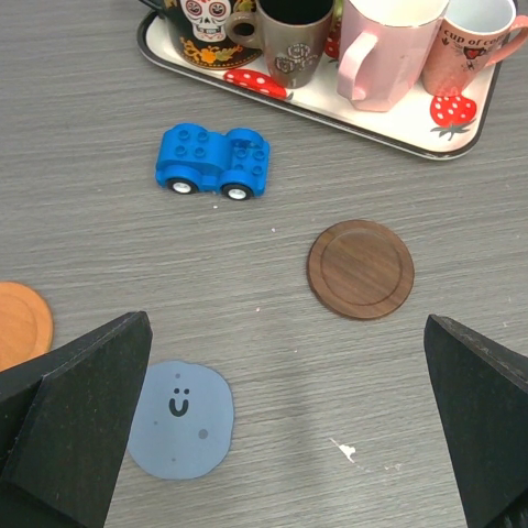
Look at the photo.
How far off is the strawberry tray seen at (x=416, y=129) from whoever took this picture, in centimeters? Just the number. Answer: 45.8
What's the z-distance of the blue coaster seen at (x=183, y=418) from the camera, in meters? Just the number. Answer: 0.351
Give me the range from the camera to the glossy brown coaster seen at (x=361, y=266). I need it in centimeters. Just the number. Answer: 39.9
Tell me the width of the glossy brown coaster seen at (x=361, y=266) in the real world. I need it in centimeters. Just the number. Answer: 8.9
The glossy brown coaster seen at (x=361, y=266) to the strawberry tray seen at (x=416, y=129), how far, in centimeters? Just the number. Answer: 15.8
